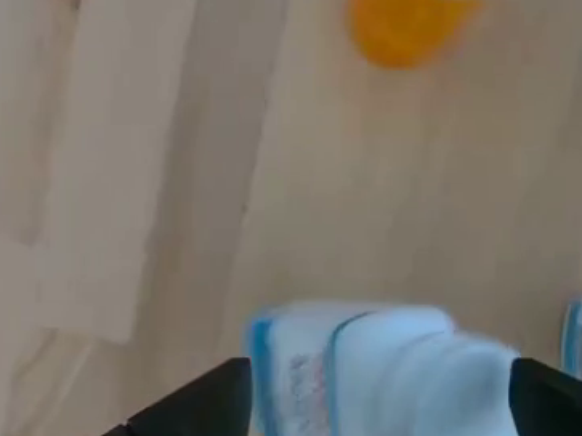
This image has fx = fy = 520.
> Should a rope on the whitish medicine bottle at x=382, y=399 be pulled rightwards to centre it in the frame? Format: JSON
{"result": "no"}
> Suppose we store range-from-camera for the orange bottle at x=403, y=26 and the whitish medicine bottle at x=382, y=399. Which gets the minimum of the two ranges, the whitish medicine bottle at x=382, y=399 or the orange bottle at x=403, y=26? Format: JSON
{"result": "the whitish medicine bottle"}
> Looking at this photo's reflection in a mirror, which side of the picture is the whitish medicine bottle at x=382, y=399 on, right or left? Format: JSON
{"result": "left"}
